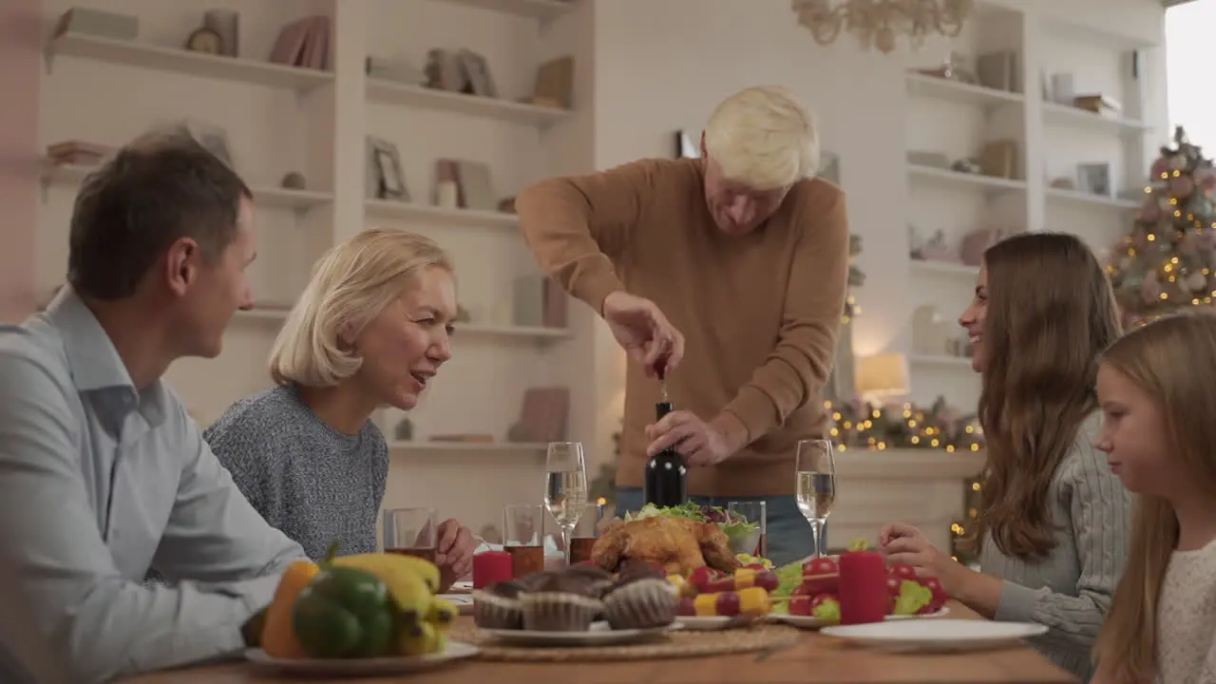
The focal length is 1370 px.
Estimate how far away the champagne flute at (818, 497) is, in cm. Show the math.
Opposite edges: (815, 439), (815, 554)
True size ≈ 19.8 cm
Size in pixels = 554 - 439 = 115 px
Distance = focal length · true size / size in pixels = 1370 · 19.8 / 115 = 235.9 cm
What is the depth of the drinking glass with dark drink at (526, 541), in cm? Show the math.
Opposite edges: (520, 504), (522, 577)
True size ≈ 11.2 cm
Size in pixels = √((522 - 520)² + (577 - 504)²) = 73 px
Distance = focal length · true size / size in pixels = 1370 · 11.2 / 73 = 210.2 cm
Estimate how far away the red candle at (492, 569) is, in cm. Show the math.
Opposite edges: (472, 569), (512, 569)
True size ≈ 5.8 cm
Size in pixels = 512 - 472 = 40 px
Distance = focal length · true size / size in pixels = 1370 · 5.8 / 40 = 198.7 cm
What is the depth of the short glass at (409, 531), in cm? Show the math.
Opposite edges: (382, 533), (436, 533)
True size ≈ 7.8 cm
Size in pixels = 436 - 382 = 54 px
Distance = focal length · true size / size in pixels = 1370 · 7.8 / 54 = 197.9 cm
